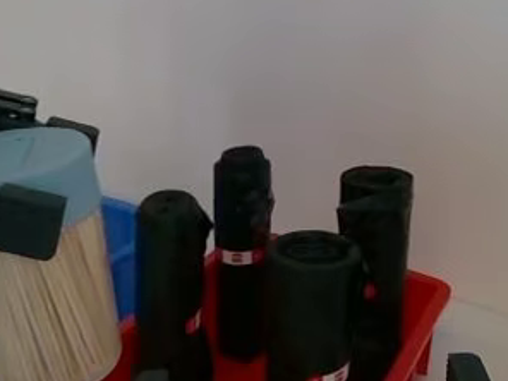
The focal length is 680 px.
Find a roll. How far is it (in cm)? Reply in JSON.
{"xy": [316, 275], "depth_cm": 32.7}
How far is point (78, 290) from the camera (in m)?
0.21
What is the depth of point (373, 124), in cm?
58.2
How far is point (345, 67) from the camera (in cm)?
57.6
